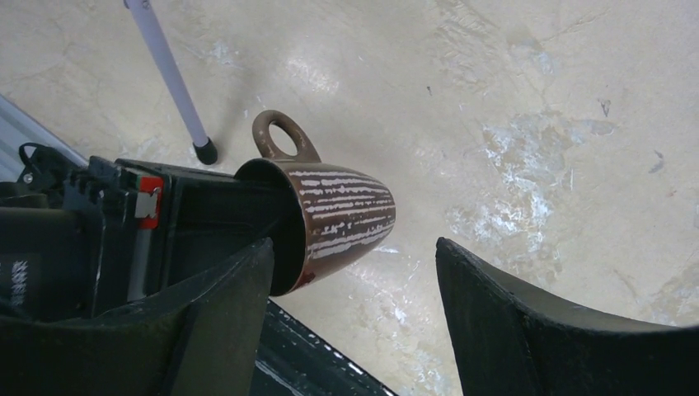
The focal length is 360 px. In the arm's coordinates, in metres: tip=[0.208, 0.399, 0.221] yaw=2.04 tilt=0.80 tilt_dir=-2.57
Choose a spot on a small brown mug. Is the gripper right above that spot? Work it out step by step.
Small brown mug: pixel (340, 223)
Where the gripper would land: (362, 247)
Error right in the image ≈ -0.010 m
Error up in the image ≈ 0.015 m
Image right, in the arm's axes = (cos(yaw), sin(yaw)) = (cos(2.04), sin(2.04)) = (-0.452, 0.892)
Image up, in the arm's axes = (-sin(yaw), cos(yaw)) = (-0.892, -0.452)
Move = error right * image right + error up * image up = -0.010 * (-0.452, 0.892) + 0.015 * (-0.892, -0.452) = (-0.009, -0.016) m
New position = tip + move = (0.208, 0.399) + (-0.009, -0.016) = (0.199, 0.383) m
Length of the move = sqrt((-0.009)^2 + (-0.016)^2) = 0.018 m
Lined up (within 0.02 m)? 0.018 < 0.02, so yes
